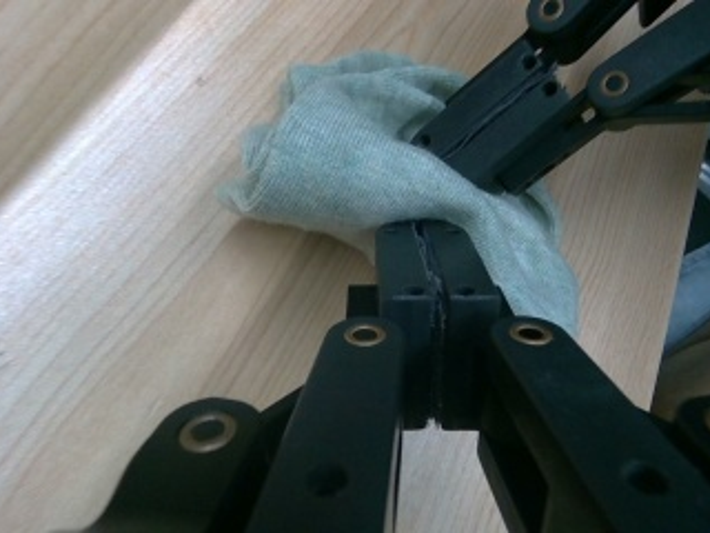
The distance from the camera to the spot at pixel 56,480 exceeds that to the spot at pixel 500,423 by 3 cm.
The distance from the camera to the spot at pixel 185,216 exceeds that to the spot at pixel 367,154 by 3 cm.
The distance from the camera to the spot at pixel 169,52 exceeds that to the spot at pixel 94,365 by 3 cm.
distance from the spot at pixel 367,154 to the spot at pixel 94,365 is roughly 7 cm
The estimated depth of the spot at pixel 276,316 from the camera is 12 cm.
